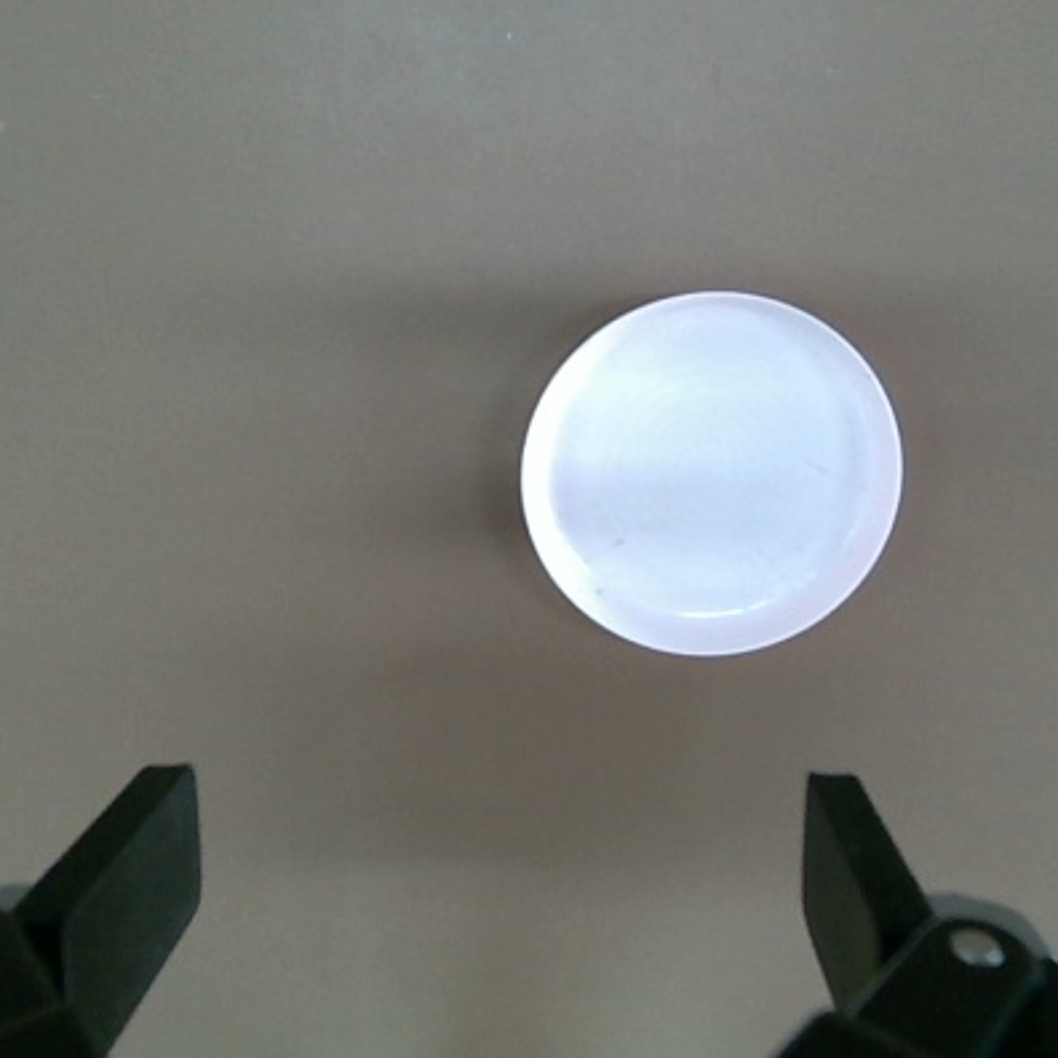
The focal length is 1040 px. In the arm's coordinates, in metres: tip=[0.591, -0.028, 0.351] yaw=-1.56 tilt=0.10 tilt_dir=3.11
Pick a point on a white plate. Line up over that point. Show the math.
White plate: pixel (712, 476)
Going straight down, the gripper lands at: (551, 392)
Offset right in the image ≈ 0.079 m
Offset up in the image ≈ -0.047 m
Image right, in the arm's axes = (cos(yaw), sin(yaw)) = (cos(-1.56), sin(-1.56)) = (0.011, -1.000)
Image up, in the arm's axes = (-sin(yaw), cos(yaw)) = (1.000, 0.011)
Move = offset right × image right + offset up × image up = 0.079 × (0.011, -1.000) + (-0.047) × (1.000, 0.011) = (-0.046, -0.080) m
New position = tip + move = (0.591, -0.028) + (-0.046, -0.080) = (0.545, -0.108) m
Length of the move = √((-0.046)² + (-0.080)²) = 0.092 m
Lined up before the move (within 0.02 m)? 0.092 ≥ 0.02, so no
